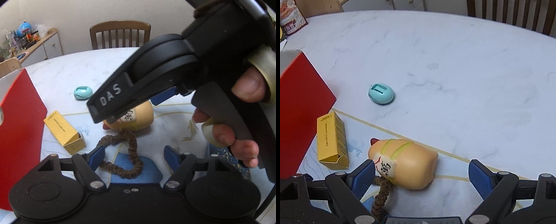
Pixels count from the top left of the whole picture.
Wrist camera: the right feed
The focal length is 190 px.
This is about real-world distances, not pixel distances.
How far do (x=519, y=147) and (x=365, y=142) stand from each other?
198 millimetres

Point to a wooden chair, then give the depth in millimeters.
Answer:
[516, 2], 734 millimeters

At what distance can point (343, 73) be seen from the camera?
35.3 centimetres

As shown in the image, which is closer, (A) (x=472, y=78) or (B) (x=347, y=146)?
(B) (x=347, y=146)

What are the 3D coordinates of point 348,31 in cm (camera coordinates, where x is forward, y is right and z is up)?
(45.6, -18.1, 21.0)

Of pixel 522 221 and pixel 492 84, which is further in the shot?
pixel 492 84

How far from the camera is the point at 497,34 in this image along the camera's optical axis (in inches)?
13.20

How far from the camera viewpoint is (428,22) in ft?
1.303

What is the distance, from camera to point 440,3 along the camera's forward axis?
103.7 cm

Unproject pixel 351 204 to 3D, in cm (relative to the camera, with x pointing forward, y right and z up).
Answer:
(6.4, -2.5, -3.5)

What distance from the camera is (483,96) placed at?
26.1 centimetres

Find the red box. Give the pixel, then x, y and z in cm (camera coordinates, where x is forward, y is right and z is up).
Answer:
(286, 120), at (22.3, -18.0, -1.0)

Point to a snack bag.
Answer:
[281,8]

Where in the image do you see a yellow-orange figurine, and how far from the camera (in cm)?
(406, 167), 17.7 cm

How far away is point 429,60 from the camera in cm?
32.3

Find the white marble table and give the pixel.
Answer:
(476, 73)

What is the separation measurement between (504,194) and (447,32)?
352 mm

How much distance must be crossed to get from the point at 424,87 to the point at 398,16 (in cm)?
25.6

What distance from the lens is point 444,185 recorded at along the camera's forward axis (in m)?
0.203

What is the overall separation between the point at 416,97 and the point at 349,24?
13.76 inches

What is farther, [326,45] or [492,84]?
[326,45]

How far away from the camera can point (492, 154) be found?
212mm
